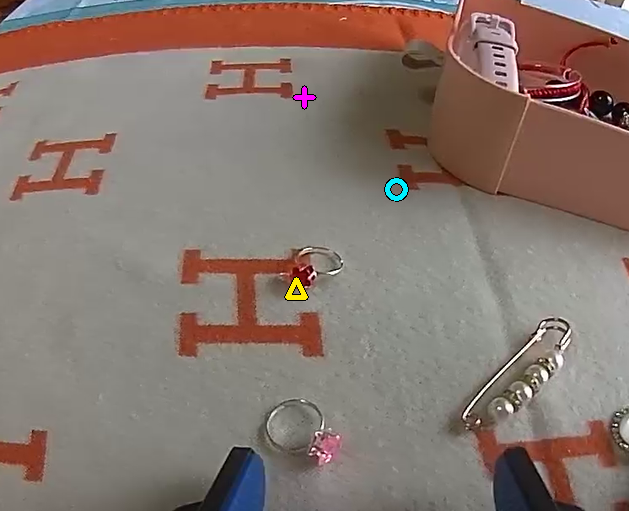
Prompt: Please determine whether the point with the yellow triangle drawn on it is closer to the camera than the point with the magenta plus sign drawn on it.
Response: yes

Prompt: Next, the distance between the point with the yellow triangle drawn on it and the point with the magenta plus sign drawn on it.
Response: 122 mm

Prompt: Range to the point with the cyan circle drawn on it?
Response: 207 mm

